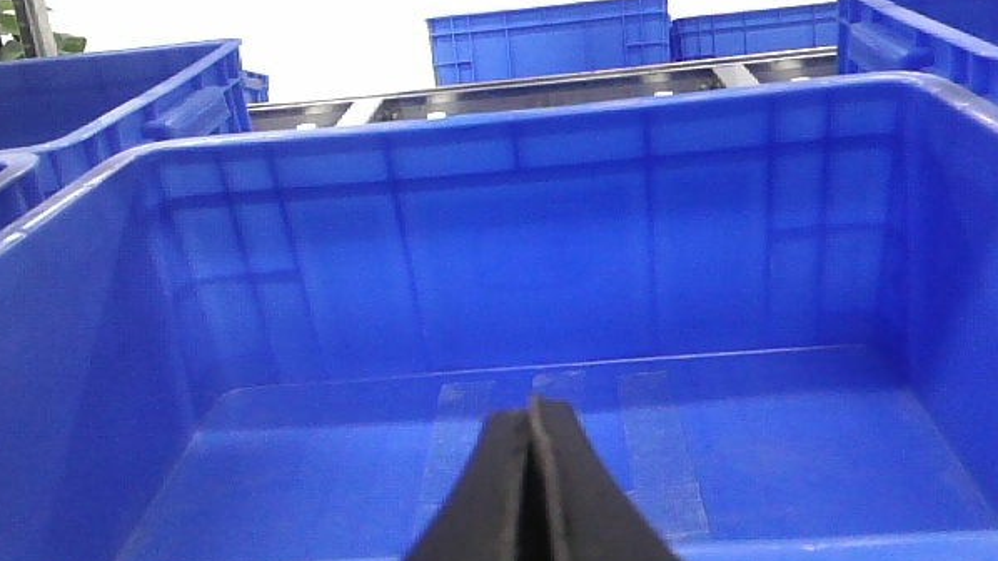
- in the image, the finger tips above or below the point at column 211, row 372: below
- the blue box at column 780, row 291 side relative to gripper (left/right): right
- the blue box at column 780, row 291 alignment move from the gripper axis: right by 15 cm; down by 12 cm
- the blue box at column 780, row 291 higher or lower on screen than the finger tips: higher
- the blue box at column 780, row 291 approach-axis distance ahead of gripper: 33 cm
